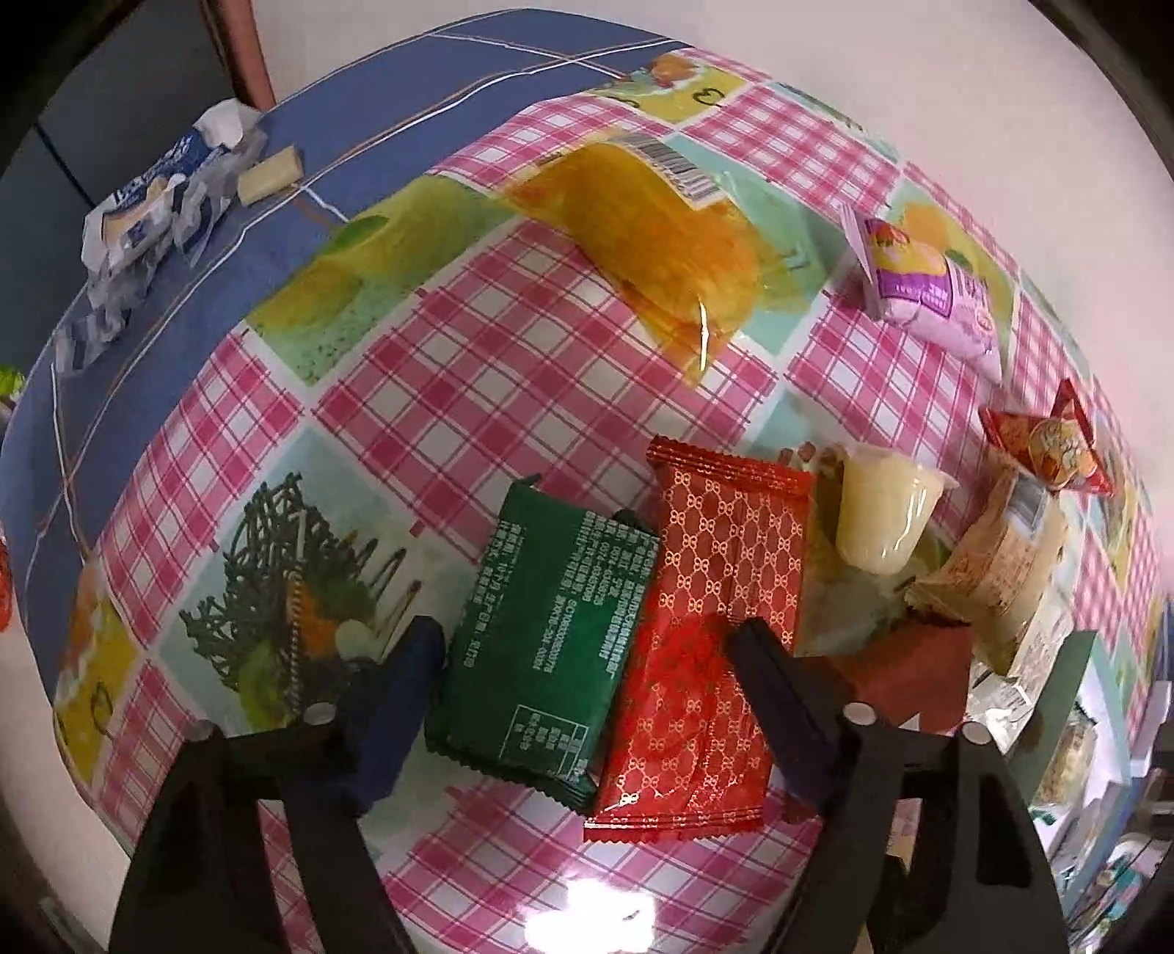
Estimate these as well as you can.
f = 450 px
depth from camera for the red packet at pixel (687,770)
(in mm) 105
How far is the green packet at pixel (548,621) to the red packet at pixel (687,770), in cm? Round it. 6
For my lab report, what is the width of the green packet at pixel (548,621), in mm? 41
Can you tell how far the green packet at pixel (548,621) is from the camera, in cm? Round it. 10
